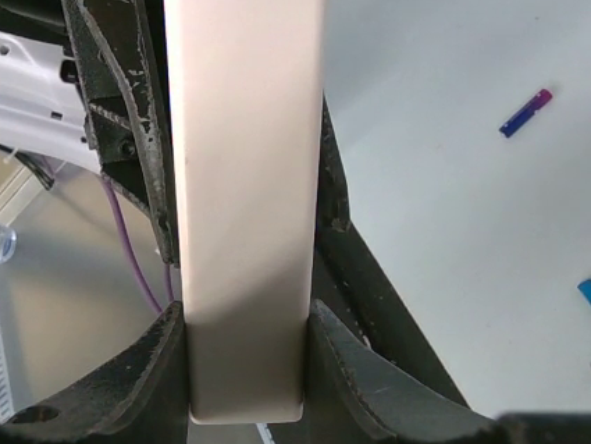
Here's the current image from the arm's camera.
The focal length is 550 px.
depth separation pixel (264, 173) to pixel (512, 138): 13 inches
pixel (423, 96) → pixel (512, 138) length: 4 inches
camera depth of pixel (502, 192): 17 inches
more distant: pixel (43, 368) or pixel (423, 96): Pixel (43, 368)
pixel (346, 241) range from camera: 19 inches
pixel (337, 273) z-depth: 19 inches
